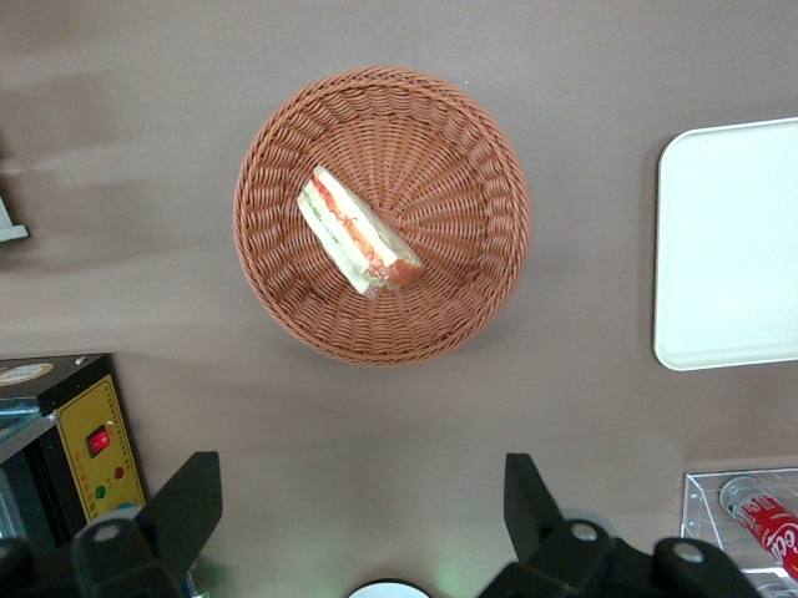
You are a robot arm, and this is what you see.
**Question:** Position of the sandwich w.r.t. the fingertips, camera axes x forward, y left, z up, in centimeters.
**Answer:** (27.1, 3.1, 11.8)

